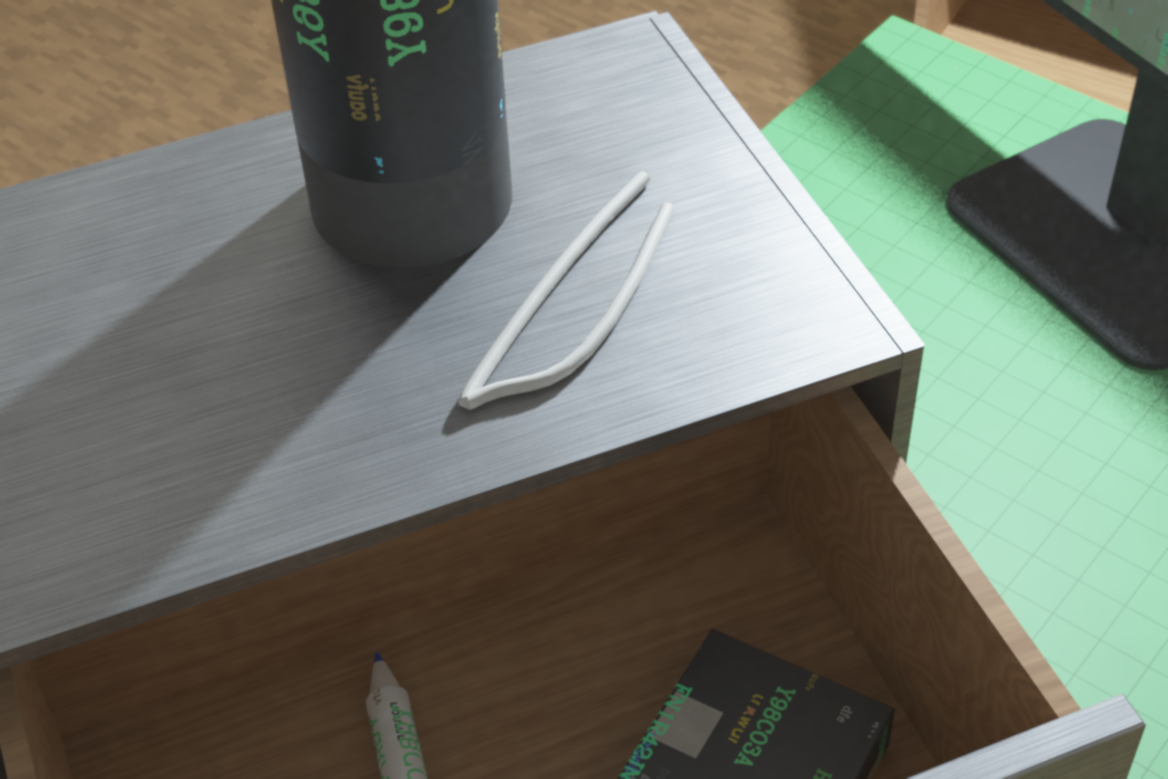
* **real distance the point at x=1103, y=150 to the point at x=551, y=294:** 3 feet
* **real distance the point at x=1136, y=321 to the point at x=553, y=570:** 2 feet
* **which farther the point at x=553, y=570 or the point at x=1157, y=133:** the point at x=1157, y=133
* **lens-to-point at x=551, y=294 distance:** 2 feet
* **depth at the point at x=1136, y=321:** 4 feet
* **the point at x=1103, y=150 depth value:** 4 feet
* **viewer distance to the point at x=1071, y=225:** 4 feet
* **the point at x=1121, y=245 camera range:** 4 feet
